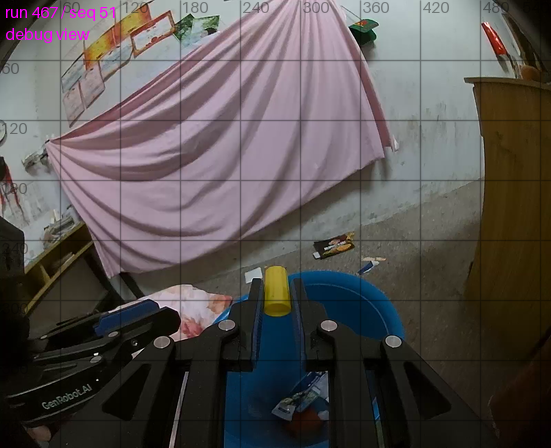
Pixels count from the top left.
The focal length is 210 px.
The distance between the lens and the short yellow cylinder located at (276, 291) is 4.5 inches.
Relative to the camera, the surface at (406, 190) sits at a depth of 41.9 inches.
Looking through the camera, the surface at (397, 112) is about 34.3 inches away.
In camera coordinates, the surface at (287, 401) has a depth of 12.3 inches.
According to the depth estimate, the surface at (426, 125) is 35.0 inches from the camera.
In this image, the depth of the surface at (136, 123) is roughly 31.1 inches.
